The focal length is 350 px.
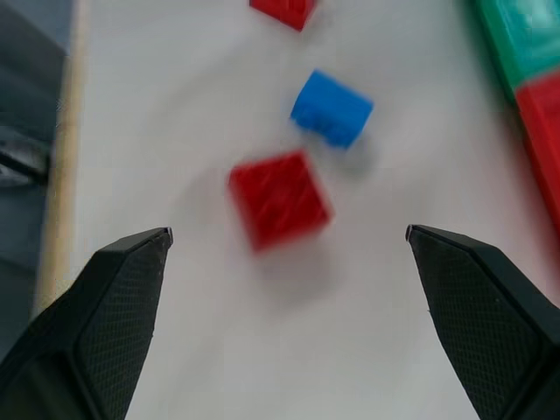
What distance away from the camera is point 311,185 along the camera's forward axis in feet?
0.453

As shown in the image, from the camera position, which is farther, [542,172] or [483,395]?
[542,172]

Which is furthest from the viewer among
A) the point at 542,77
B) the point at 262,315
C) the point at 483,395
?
the point at 542,77

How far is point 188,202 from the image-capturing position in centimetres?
13.9

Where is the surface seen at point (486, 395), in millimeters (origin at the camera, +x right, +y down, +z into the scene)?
(42, 37, 68)

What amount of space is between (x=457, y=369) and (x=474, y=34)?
20.4 centimetres

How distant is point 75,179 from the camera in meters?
0.136

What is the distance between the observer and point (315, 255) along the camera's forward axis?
0.142m

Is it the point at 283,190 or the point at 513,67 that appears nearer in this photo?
the point at 283,190

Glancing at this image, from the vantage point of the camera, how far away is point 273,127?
16.0cm

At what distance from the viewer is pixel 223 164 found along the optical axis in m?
0.148

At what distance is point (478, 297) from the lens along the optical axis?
7.0cm

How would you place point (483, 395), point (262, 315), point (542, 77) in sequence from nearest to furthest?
1. point (483, 395)
2. point (262, 315)
3. point (542, 77)

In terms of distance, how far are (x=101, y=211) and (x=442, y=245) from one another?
0.119 m

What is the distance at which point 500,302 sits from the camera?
0.064 metres

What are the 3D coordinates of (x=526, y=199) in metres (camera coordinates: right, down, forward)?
(0.124, -0.005, 0.169)

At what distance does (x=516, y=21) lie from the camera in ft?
0.557

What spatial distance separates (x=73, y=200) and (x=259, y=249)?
75 mm

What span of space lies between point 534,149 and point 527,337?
0.144 meters

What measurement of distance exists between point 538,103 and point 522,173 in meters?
0.035

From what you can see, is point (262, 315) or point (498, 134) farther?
point (498, 134)

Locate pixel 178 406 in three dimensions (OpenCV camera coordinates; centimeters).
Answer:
(-2.9, 5.9, 10.2)

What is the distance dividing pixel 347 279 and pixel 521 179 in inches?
4.29
